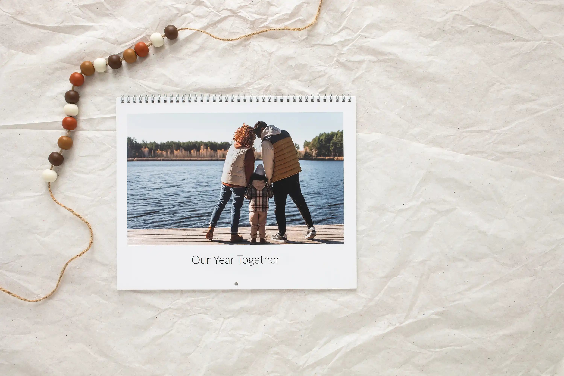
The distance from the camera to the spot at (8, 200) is 21.0in.
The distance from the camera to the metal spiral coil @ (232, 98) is 21.0in.
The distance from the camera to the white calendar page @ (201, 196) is 20.9in.
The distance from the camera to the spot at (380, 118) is 21.1in.
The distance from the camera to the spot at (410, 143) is 21.1in.
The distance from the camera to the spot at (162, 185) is 21.0in.
